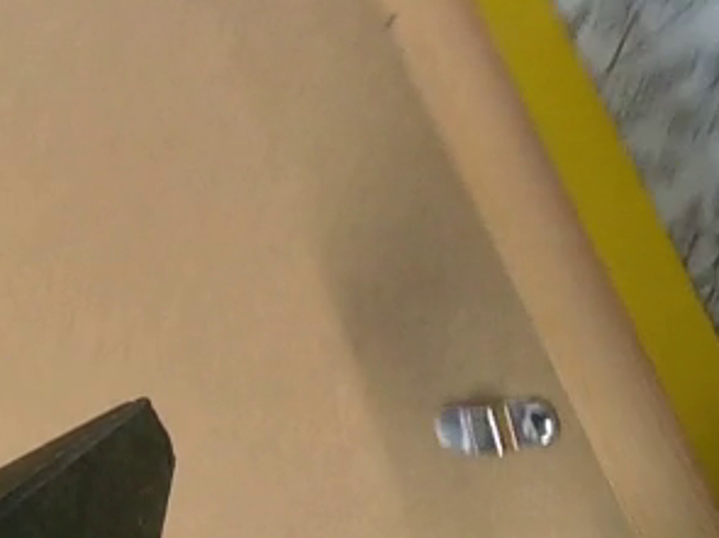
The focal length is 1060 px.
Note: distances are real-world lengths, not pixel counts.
range the spot at (354, 269) to the spot at (52, 519)	8.5 centimeters
the spot at (571, 327) camera depth	15.4 centimeters
farther of the spot at (671, 385) and the spot at (52, 519)	The spot at (671, 385)
sensor-to-spot at (354, 269) distance	18.7 centimeters
dist the spot at (571, 327) to the spot at (698, 57)	4.3 centimeters
the spot at (305, 108) depth	18.7 centimeters
the spot at (698, 57) range from camera	14.1 centimeters
the spot at (537, 222) camera distance	15.5 centimeters
